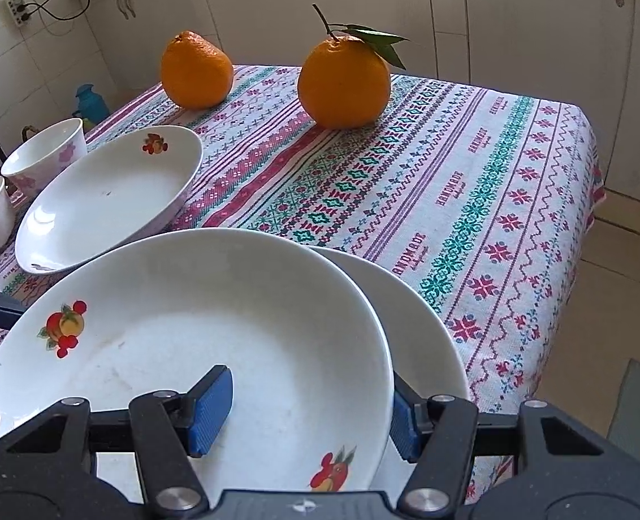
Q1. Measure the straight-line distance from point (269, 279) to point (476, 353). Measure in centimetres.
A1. Roughly 11 cm in a straight line.

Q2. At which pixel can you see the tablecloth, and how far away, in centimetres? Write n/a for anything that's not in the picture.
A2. (460, 186), 28 cm

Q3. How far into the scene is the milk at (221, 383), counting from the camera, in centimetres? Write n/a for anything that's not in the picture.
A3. n/a

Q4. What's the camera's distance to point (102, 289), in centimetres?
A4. Maybe 18 cm.

